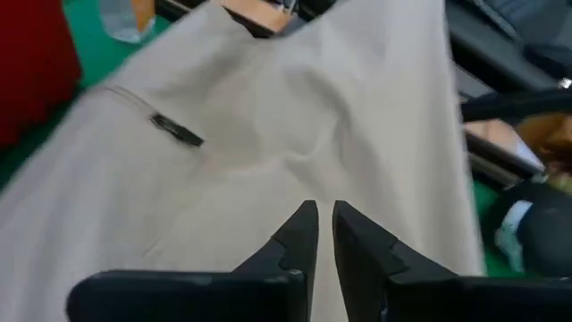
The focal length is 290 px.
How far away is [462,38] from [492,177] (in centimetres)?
30.2

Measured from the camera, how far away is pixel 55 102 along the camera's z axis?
28.8 centimetres

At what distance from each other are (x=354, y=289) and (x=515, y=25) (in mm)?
739

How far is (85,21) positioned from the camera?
38.6 cm

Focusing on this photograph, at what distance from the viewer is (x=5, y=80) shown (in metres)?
0.221

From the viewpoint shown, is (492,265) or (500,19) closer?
(492,265)

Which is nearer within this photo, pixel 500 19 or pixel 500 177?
pixel 500 177

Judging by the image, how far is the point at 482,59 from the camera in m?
0.549

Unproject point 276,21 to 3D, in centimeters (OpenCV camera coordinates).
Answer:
(-2.1, -24.9, 50.7)

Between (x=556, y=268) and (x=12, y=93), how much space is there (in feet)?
1.665

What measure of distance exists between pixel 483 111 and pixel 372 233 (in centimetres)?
34.4

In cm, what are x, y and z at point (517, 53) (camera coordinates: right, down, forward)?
(45.3, -21.9, 56.6)

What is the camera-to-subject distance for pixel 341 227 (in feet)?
0.279

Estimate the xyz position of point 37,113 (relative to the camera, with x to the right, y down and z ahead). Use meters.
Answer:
(-0.235, -0.047, 0.267)

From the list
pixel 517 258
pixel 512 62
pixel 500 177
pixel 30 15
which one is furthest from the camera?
pixel 512 62

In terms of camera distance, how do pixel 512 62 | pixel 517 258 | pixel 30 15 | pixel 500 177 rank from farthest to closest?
pixel 512 62, pixel 500 177, pixel 517 258, pixel 30 15

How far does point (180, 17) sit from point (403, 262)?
48.3 centimetres

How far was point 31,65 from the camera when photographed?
0.780ft

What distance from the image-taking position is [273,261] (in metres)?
0.061

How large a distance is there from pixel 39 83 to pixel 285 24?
0.369 meters

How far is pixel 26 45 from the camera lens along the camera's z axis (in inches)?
8.83

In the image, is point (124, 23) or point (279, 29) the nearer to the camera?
point (124, 23)

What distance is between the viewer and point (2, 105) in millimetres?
227
